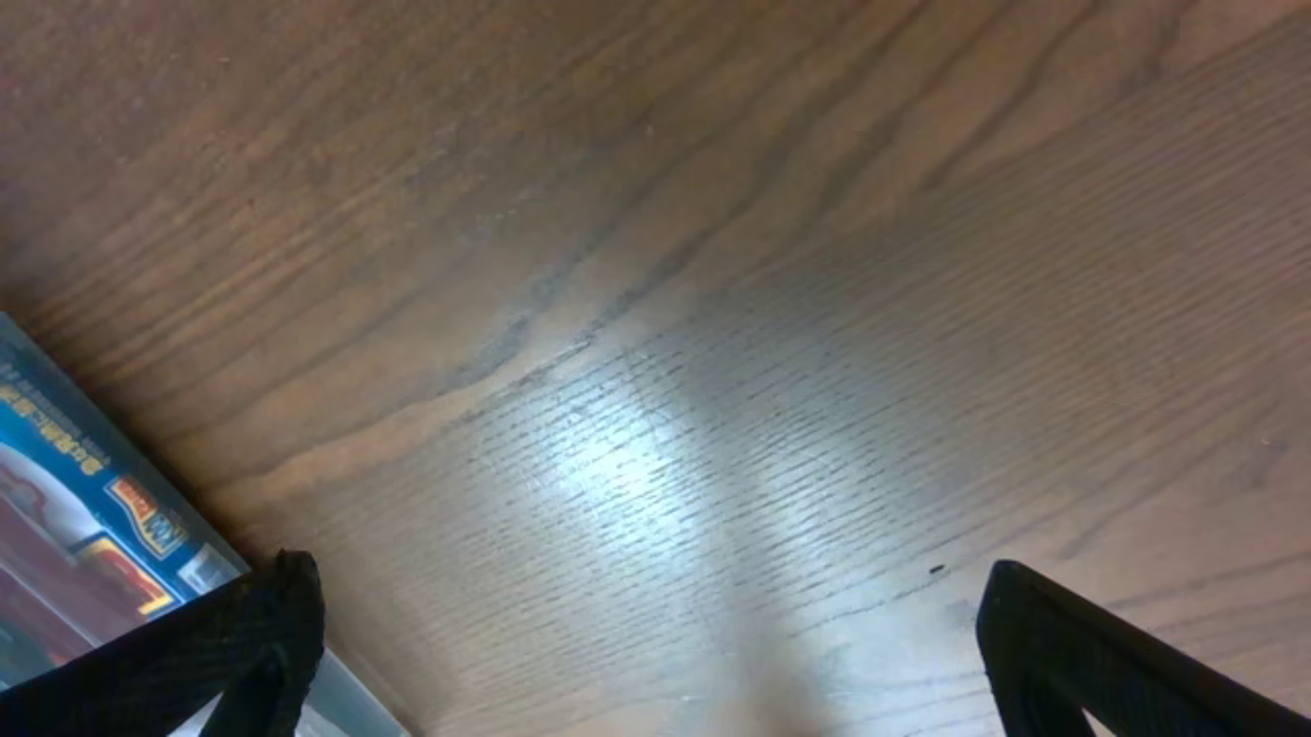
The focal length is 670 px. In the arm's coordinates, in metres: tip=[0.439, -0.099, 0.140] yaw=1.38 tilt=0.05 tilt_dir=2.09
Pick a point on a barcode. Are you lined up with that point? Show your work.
Barcode: at (207, 572)
Going straight down, the gripper lands at: (636, 299)
Gap right in the picture ≈ -0.169 m
Gap up in the picture ≈ -0.107 m
Picture right, in the arm's axes = (cos(yaw), sin(yaw)) = (cos(1.38), sin(1.38)) = (0.190, 0.982)
Picture up, in the arm's axes = (-sin(yaw), cos(yaw)) = (-0.982, 0.190)
Move = gap right × picture right + gap up × picture up = -0.169 × (0.190, 0.982) + (-0.107) × (-0.982, 0.190) = (0.073, -0.186) m
Target = tip + move = (0.439, -0.099) + (0.073, -0.186) = (0.512, -0.285) m
Length of the move = √(0.073² + (-0.186)²) = 0.200 m
Lined up (within 0.02 m)? 0.200 ≥ 0.02, so no
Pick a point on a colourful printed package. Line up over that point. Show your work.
Colourful printed package: at (111, 551)
Going straight down, the gripper lands at: (636, 299)
Gap right in the picture ≈ -0.195 m
Gap up in the picture ≈ -0.090 m
Picture right, in the arm's axes = (cos(yaw), sin(yaw)) = (cos(1.38), sin(1.38)) = (0.190, 0.982)
Picture up, in the arm's axes = (-sin(yaw), cos(yaw)) = (-0.982, 0.190)
Move = gap right × picture right + gap up × picture up = -0.195 × (0.190, 0.982) + (-0.090) × (-0.982, 0.190) = (0.051, -0.209) m
Target = tip + move = (0.439, -0.099) + (0.051, -0.209) = (0.490, -0.308) m
Length of the move = √(0.051² + (-0.209)²) = 0.215 m
Lined up before moving (within 0.02 m)? 0.215 ≥ 0.02, so no
